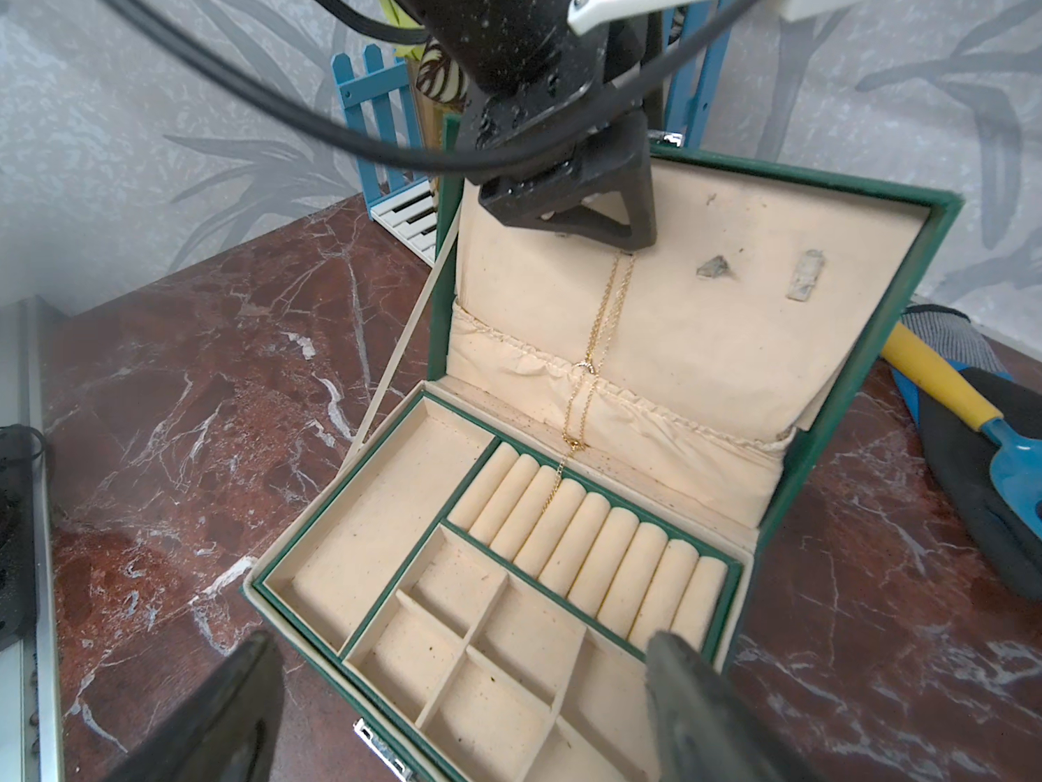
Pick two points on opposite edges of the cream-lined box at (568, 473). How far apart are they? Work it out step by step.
Physical span ≈ 29.2 cm
Edge pixels: (408, 760), (744, 160)
Span in pixels = √((744 - 408)² + (760 - 160)²) = 688 px
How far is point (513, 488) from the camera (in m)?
0.291
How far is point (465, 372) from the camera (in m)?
0.340
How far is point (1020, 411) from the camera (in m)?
0.321
